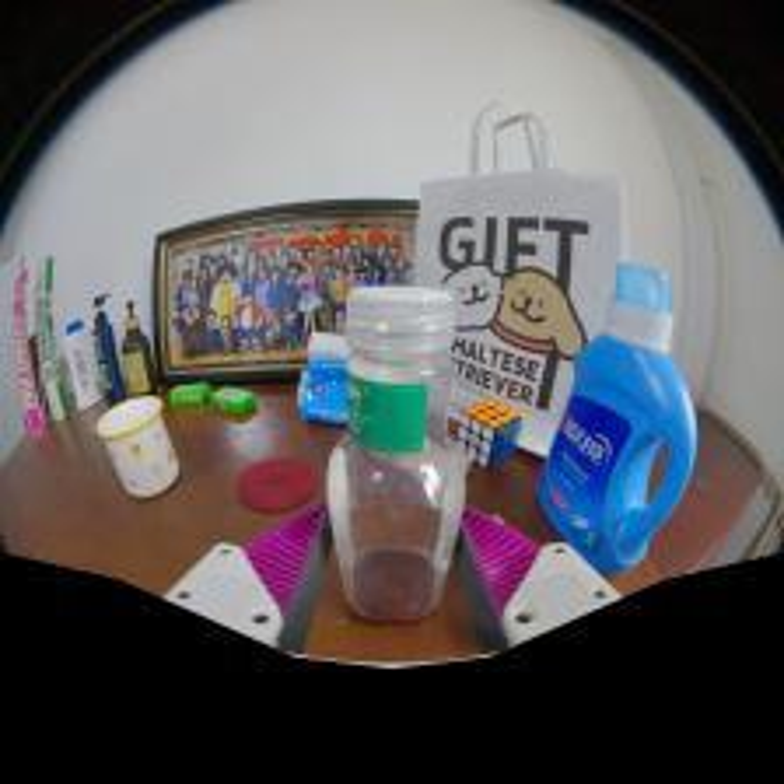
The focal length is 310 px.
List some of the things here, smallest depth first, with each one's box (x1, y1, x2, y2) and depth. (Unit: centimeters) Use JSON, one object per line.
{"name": "blue detergent bottle", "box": [539, 262, 696, 574], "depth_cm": 16.2}
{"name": "red round coaster", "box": [238, 458, 315, 514], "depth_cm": 29.1}
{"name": "white gift bag", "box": [416, 105, 620, 455], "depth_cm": 29.4}
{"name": "rubik's cube", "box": [458, 402, 522, 466], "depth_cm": 31.6}
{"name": "blue tissue pack", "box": [298, 360, 350, 424], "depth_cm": 41.1}
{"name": "green small box", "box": [210, 388, 256, 413], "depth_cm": 43.6}
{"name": "green small box", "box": [168, 382, 214, 406], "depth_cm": 45.7}
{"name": "framed group photo", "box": [154, 200, 416, 385], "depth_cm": 51.5}

